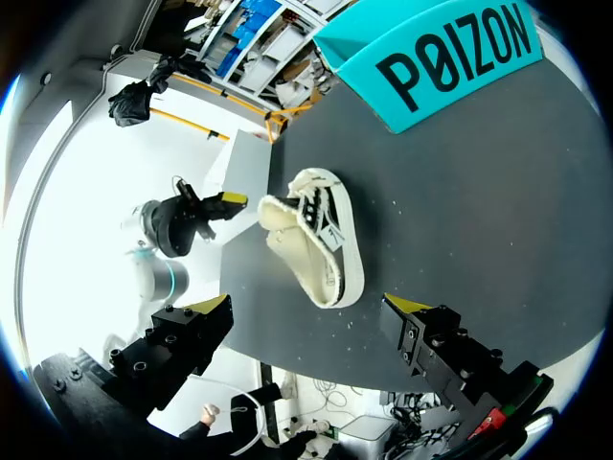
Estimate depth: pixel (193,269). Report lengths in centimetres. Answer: About 129.5 cm
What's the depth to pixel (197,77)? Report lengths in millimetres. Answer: About 1344 mm
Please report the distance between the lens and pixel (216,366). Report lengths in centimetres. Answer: About 129.2 cm
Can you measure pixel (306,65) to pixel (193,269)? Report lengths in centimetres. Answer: About 225.4 cm
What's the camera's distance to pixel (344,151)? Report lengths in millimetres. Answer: About 378 mm
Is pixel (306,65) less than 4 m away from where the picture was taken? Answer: Yes
